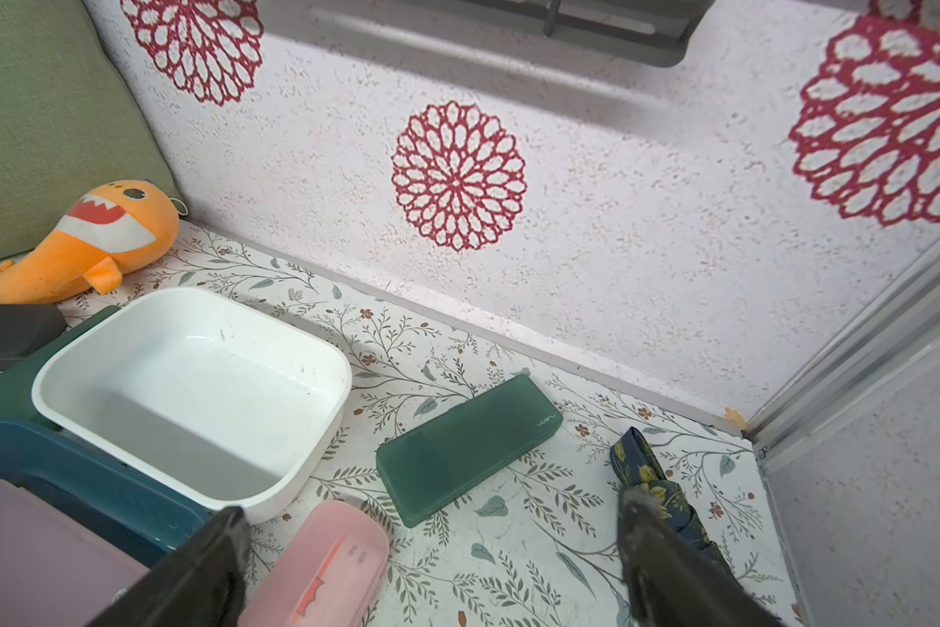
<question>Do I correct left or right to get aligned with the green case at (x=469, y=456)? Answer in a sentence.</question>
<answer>Compared with the jaws, the green case at (x=469, y=456) is off to the right.</answer>
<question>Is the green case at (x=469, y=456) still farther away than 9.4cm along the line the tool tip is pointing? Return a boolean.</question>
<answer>True</answer>
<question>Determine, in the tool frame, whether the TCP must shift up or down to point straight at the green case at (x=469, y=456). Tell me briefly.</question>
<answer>You'd move down.</answer>
